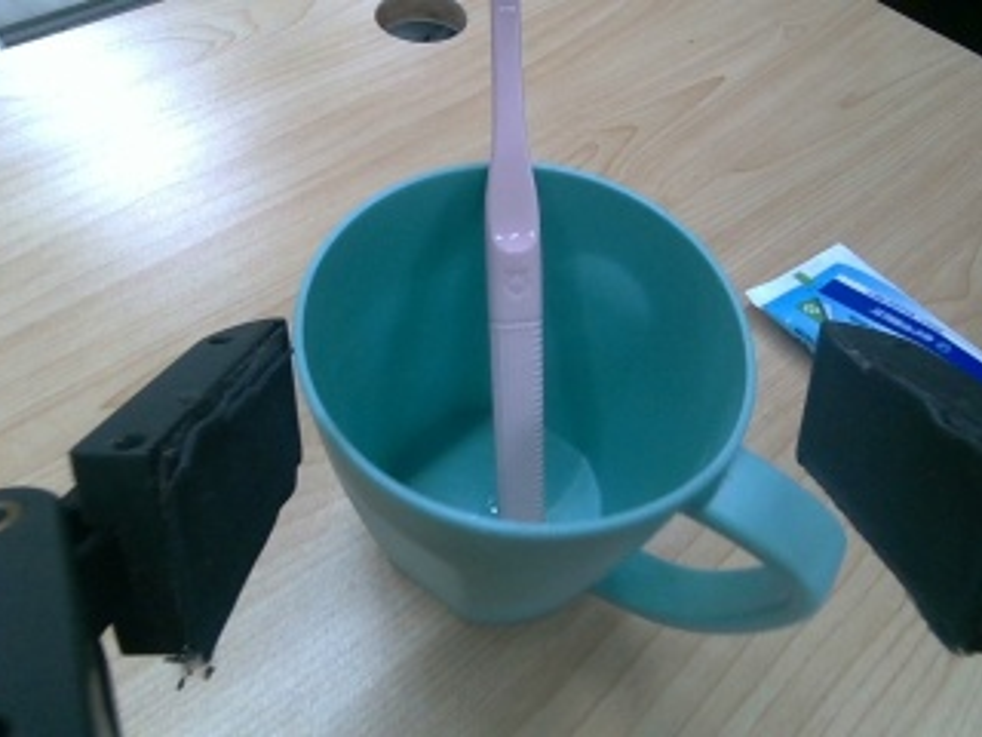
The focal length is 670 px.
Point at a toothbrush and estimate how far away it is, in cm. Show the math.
Position in the image: (510, 185)
Edge pixels: (489, 262), (539, 260)
Size in the image = sqrt((539 - 489)^2 + (262 - 260)^2) = 50 px
Real size ≈ 1.1 cm
Depth = focal length * real size / size in the image = 670 * 1.1 / 50 = 14.7 cm
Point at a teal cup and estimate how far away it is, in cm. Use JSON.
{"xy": [652, 462], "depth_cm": 17.4}
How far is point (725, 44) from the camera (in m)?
0.367
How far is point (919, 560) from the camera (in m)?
0.082
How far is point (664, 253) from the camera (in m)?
0.150
